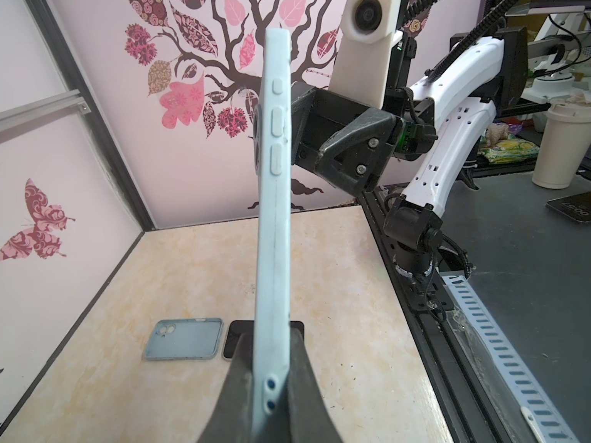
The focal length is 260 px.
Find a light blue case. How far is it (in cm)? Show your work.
Position in the image: (273, 162)
Edge pixels: (258, 233), (289, 234)
Size in pixels = √((289 − 258)² + (234 − 233)²) = 31 px
Real size ≈ 1.0 cm
Distance = focal length × real size / size in pixels = 260 × 1.0 / 31 = 8.4 cm
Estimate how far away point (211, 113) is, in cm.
74.6
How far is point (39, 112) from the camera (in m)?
0.611
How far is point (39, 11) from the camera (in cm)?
63.6
